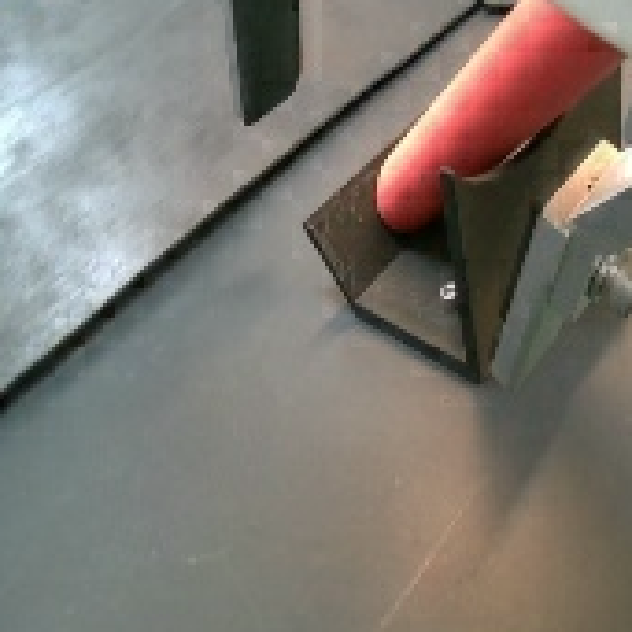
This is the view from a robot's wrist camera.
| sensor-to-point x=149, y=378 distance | 13 inches. |
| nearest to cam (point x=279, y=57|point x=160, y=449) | Point x=279, y=57. |
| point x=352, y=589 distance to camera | 8 inches. |
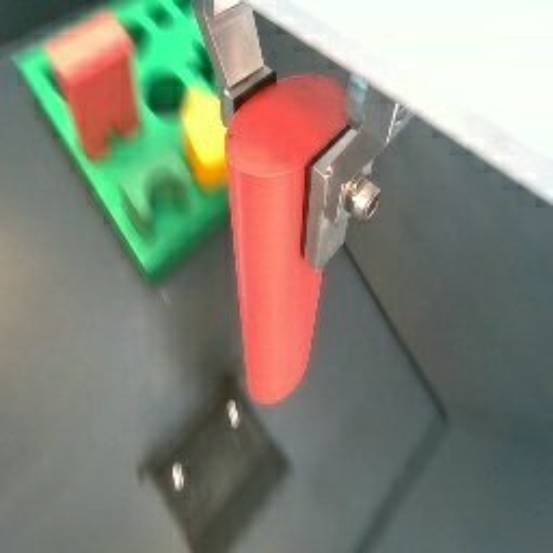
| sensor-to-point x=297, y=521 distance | 15 inches. |
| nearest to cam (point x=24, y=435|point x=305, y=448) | Point x=24, y=435. |
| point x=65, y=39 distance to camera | 11 inches. |
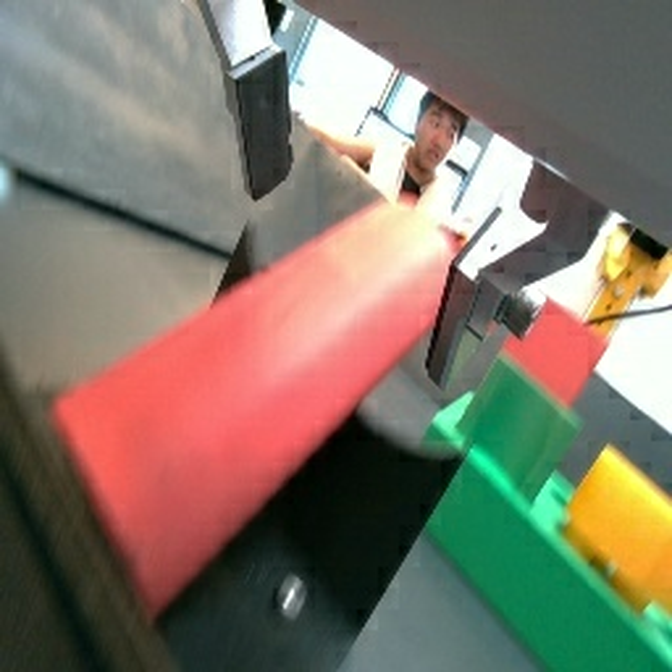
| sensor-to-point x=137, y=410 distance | 4 inches. |
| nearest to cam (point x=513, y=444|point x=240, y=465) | Point x=240, y=465. |
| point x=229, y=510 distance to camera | 4 inches. |
